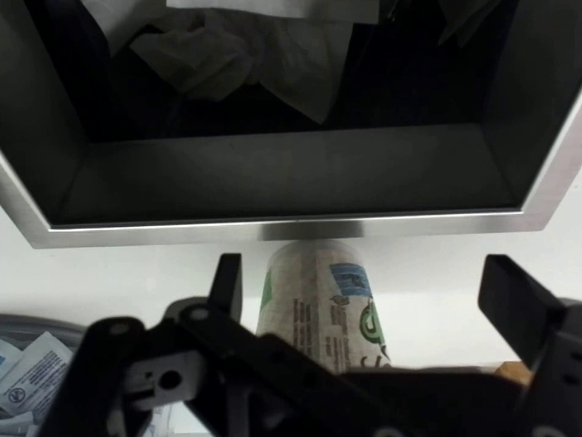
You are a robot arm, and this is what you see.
- Guess how far the spot at pixel (419, 316) is from the lens. Use cm. Reply in plain English.
- From the lens, the spot at pixel (419, 316) is about 31.6 cm away.
- how far between the spot at pixel (520, 149) and the spot at pixel (22, 290)
Use cm. Reply in plain English.
- The actual distance between the spot at pixel (520, 149) and the spot at pixel (22, 290) is close to 31.2 cm.
- How far is the spot at pixel (550, 263) from where the picture was taken (cm)? Reply in plain English.
- In this image, the depth of the spot at pixel (550, 263) is roughly 27.0 cm.
- does the camera sit more than 70 cm from the spot at pixel (22, 290)
Yes or no?
- no
